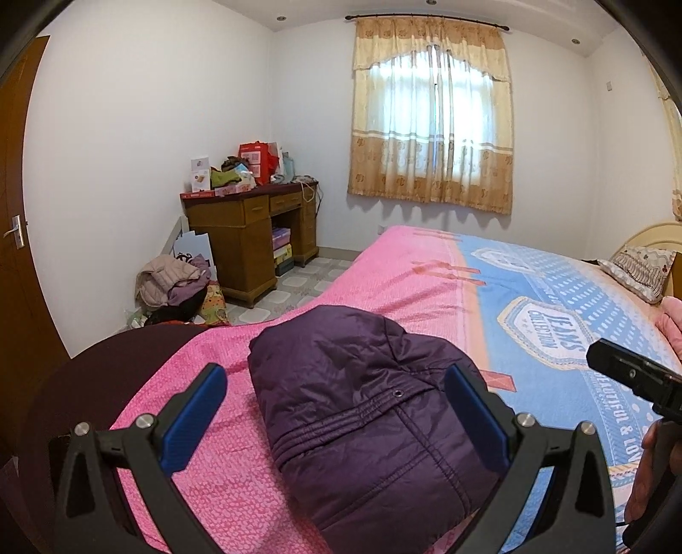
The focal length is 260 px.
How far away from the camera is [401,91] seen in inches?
64.95

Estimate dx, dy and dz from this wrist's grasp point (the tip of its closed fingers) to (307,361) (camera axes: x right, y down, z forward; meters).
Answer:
(-0.022, 0.024, 0.092)

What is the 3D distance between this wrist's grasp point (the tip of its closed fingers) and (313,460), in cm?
8.9

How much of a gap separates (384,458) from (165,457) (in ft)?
0.456

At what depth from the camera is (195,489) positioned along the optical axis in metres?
0.178

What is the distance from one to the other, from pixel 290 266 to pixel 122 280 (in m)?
1.358

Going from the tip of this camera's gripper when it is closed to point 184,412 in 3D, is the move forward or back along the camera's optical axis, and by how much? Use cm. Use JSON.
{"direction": "back", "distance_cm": 6.0}

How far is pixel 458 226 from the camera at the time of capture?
2.004 metres

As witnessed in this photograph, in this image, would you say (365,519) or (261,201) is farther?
(261,201)

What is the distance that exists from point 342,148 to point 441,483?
2.370 m

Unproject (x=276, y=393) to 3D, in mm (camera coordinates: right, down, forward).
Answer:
(-48, 85, 209)

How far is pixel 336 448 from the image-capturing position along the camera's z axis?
0.162 metres

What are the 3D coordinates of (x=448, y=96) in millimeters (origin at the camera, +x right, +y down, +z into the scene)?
(919, -1581, 1533)

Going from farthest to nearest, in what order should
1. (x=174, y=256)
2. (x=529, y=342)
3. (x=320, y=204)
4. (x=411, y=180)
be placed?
(x=320, y=204), (x=411, y=180), (x=174, y=256), (x=529, y=342)

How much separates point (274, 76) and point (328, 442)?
290.1cm

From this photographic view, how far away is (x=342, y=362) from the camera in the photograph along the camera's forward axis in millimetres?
220

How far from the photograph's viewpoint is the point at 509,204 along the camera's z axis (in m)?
1.714

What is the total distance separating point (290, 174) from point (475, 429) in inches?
93.71

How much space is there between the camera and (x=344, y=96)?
1.844 metres

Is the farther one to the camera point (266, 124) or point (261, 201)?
point (266, 124)

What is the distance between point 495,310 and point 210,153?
1.974 m

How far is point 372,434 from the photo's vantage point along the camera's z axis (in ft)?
0.544

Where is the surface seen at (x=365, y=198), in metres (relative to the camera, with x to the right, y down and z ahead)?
(0.272, -0.821, 2.183)

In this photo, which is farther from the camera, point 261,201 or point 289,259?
point 289,259

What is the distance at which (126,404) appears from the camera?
0.272 meters

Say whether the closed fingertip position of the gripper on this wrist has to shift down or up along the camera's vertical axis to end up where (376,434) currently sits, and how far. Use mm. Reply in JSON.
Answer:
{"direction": "down", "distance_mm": 64}

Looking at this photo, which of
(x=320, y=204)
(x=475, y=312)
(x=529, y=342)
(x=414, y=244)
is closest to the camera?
(x=529, y=342)
